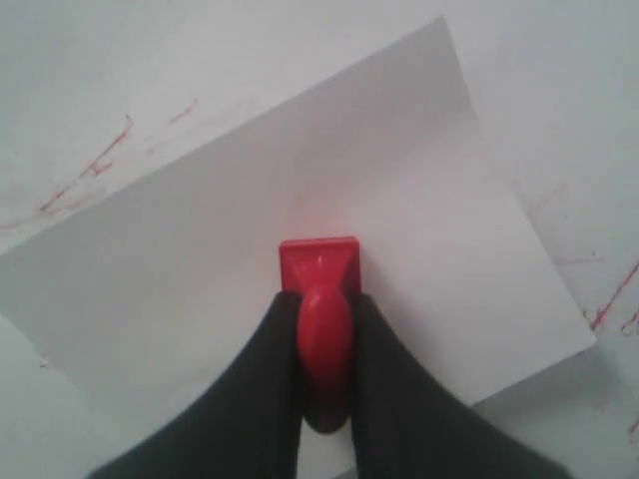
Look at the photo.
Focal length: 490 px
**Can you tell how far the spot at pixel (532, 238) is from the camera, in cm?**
15.5 cm

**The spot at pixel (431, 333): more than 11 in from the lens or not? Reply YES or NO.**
NO

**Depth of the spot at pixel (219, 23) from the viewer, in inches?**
6.6 in

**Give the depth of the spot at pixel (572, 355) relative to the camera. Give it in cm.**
15.6 cm

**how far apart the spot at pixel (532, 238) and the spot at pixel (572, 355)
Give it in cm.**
3.9 cm

